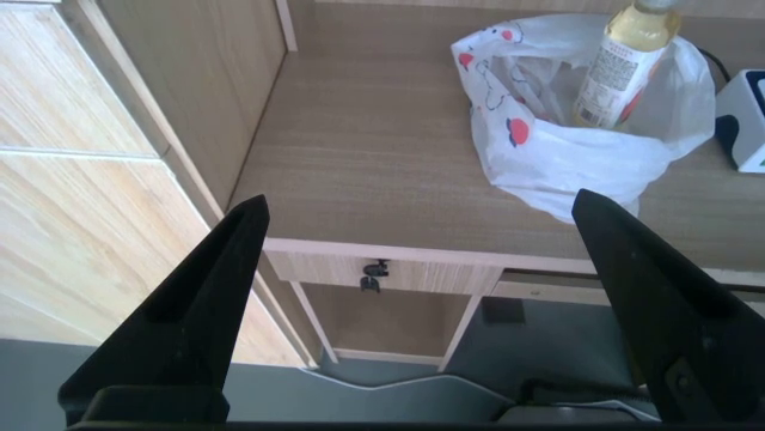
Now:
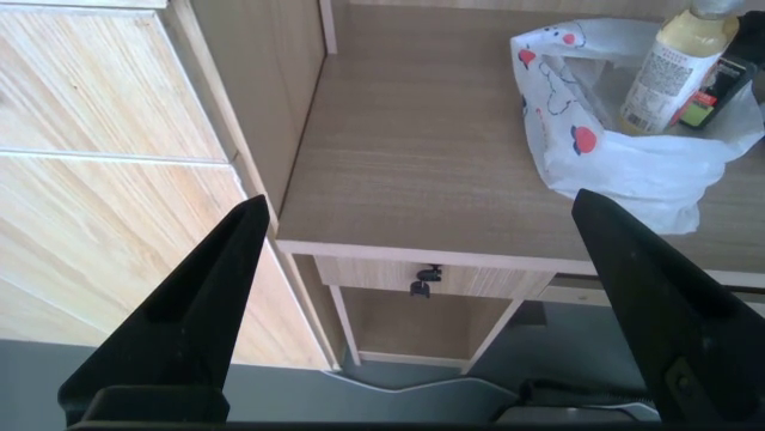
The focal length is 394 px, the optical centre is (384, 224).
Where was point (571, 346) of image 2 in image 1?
[549, 344]
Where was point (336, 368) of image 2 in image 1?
[312, 365]
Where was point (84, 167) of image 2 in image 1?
[20, 161]
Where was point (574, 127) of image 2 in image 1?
[509, 120]
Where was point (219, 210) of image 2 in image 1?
[160, 204]
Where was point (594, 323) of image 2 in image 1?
[572, 321]
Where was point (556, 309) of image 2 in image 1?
[532, 307]
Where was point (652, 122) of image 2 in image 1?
[602, 117]
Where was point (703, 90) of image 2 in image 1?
[651, 84]
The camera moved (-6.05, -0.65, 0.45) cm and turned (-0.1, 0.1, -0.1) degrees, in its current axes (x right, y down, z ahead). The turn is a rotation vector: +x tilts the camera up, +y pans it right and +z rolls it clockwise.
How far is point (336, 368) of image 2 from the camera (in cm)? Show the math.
Match in image 1: (312, 365)
Lens distortion: small
Corrected for the turn = (312, 365) rotated by (0.1, -0.1, 0.1) degrees = (311, 364)
Parallax in x = 311 - 336 = -25 px
Pixels from centre = 311 - 384 = -73 px
Depth = (focal length · move right - pixels from centre · move ahead) / parallax = (394 · (-6.05) - (-73) · 0.45) / (-25) = (-2383.7 - (-32.85)) / (-25) = -2350.85 / (-25) = 94.0 cm
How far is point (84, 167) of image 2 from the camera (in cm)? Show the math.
Match in image 1: (20, 161)
Lens distortion: small
Corrected for the turn = (20, 161) rotated by (0.1, -0.1, 0.1) degrees = (19, 160)
Parallax in x = 19 - 84 = -65 px
Pixels from centre = 19 - 384 = -365 px
Depth = (focal length · move right - pixels from centre · move ahead) / parallax = (394 · (-6.05) - (-365) · 0.45) / (-65) = (-2383.7 - (-164.25)) / (-65) = -2219.45 / (-65) = 34.1 cm
